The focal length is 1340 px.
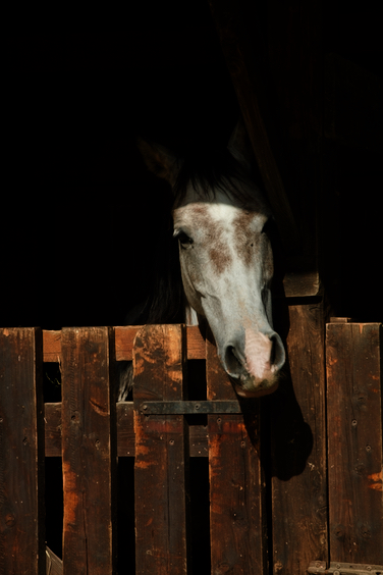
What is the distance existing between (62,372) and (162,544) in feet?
2.33

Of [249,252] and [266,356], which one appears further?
[249,252]

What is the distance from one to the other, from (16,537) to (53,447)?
344mm

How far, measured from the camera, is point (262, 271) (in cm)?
505

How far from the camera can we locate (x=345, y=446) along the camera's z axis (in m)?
4.45

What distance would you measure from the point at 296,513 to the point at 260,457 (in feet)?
0.76

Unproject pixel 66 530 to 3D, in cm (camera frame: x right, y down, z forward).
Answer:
(-44, 85, 468)

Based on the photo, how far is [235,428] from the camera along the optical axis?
4613 mm

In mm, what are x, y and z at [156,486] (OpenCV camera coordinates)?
(-121, 686, 4614)

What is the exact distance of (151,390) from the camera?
4.69 m

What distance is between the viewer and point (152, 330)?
4.68 m

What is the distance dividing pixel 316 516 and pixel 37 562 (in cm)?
100

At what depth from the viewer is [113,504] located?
4.65m

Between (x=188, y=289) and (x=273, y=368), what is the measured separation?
4.66ft

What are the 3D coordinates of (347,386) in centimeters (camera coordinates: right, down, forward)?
(52, 33, 446)

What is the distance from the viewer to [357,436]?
4.41m

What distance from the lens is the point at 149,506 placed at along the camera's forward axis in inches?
182

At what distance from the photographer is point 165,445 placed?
15.1ft

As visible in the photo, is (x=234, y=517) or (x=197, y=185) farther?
(x=197, y=185)

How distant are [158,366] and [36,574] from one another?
2.81 ft
